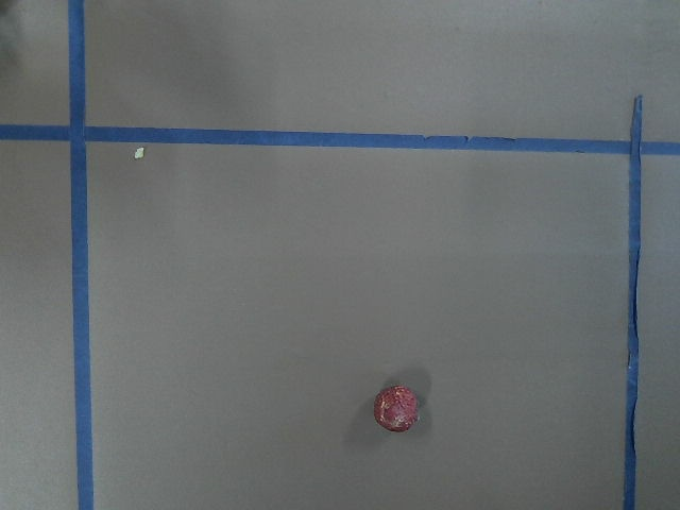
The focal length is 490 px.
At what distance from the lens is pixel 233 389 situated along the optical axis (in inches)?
13.36

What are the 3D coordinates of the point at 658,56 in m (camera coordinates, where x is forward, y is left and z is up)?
(0.375, -0.242, 0.154)

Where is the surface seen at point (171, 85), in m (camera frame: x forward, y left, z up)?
(0.327, 0.112, 0.114)

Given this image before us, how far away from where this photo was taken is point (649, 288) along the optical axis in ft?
1.248

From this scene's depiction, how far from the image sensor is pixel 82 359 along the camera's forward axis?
1.066 feet

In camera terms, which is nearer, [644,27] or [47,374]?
[47,374]

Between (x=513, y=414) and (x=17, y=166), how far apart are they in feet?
1.256

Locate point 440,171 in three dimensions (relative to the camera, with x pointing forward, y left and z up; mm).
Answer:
(354, -72, 62)

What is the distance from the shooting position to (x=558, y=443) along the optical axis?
0.374m

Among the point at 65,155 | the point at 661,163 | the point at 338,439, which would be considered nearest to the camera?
the point at 65,155

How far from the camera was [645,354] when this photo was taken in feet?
1.253

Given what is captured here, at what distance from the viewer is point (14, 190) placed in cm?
31.6

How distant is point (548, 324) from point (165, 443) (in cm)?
28.7

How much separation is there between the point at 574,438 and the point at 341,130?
0.290 meters

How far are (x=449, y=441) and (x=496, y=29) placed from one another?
302mm

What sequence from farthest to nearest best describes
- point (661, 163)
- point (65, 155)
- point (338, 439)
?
point (661, 163)
point (338, 439)
point (65, 155)

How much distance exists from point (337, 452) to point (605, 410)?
0.208 metres

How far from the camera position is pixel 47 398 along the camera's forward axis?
0.323m

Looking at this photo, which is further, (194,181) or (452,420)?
(452,420)

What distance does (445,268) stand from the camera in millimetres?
357

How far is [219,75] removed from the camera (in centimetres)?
33.1

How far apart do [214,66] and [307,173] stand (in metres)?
0.094
